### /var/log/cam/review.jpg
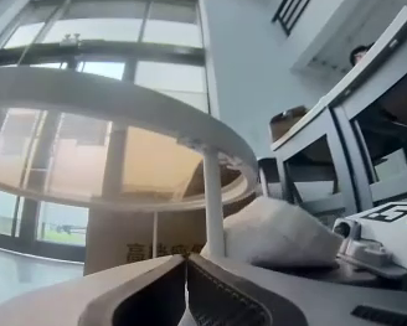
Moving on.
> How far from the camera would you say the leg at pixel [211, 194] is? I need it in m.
0.14 metres
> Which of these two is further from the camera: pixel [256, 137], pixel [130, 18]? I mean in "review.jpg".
pixel [130, 18]
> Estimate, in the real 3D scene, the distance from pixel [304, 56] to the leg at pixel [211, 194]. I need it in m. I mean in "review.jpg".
2.87 metres
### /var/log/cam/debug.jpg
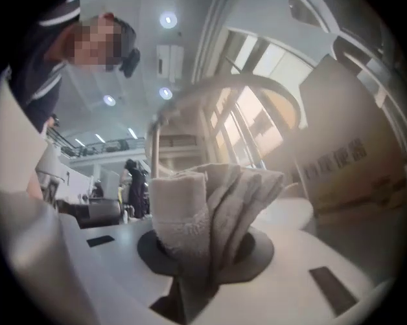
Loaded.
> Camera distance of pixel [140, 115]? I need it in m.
4.97 metres
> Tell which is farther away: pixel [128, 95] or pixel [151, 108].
pixel [151, 108]
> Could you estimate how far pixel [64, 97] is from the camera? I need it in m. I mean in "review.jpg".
0.08 metres
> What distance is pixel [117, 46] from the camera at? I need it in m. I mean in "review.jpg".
2.15 metres
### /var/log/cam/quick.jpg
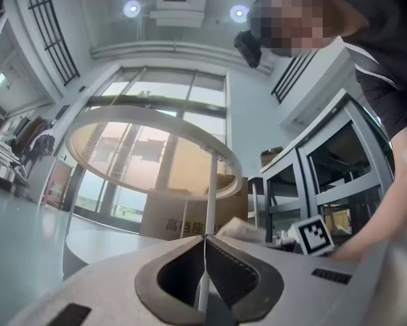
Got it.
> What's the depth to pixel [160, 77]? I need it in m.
3.19 metres
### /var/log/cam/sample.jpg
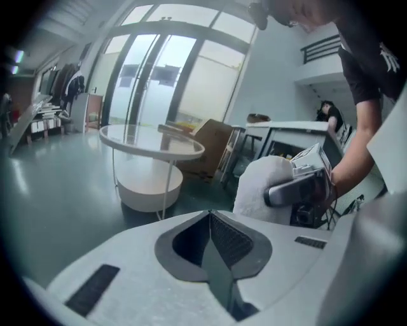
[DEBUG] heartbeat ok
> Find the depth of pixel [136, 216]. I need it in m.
0.46 metres
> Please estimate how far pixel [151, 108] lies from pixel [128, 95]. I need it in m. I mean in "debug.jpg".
1.49 metres
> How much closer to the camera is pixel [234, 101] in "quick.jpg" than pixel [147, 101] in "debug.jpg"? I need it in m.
1.96 metres
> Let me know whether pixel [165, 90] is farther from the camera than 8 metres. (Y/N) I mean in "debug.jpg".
N
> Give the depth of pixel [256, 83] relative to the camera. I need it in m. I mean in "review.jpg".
2.15 metres
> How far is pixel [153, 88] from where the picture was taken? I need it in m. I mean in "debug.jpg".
4.00 metres
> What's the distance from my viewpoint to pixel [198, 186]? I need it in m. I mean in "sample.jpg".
1.01 metres
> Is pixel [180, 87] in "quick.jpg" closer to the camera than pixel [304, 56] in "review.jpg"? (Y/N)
N
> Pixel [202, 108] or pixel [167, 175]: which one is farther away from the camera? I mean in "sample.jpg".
pixel [202, 108]
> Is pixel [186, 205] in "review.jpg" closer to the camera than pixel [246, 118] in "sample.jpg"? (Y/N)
Y
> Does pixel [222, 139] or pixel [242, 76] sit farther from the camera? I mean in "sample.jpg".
pixel [242, 76]
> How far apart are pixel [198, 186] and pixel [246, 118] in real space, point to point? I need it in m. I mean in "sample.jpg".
1.46 metres
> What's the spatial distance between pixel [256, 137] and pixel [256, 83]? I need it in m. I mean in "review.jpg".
0.75 metres
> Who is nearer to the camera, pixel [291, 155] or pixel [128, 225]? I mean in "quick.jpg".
pixel [291, 155]
